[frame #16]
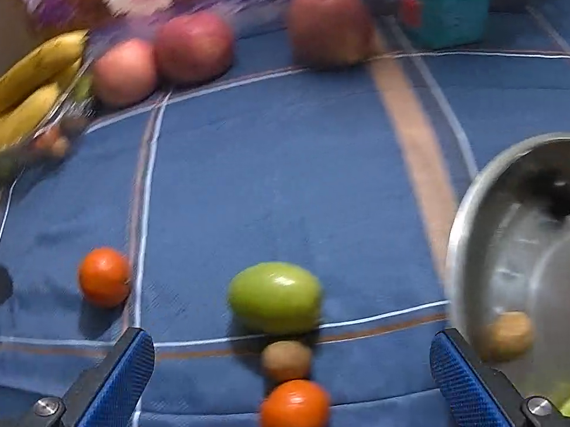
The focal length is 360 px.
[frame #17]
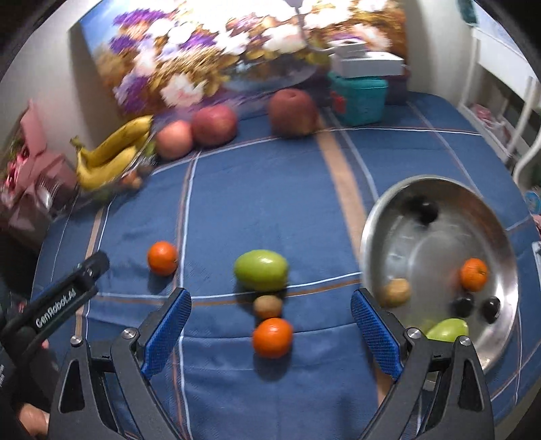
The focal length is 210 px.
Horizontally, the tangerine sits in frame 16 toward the left.
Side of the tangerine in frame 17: left.
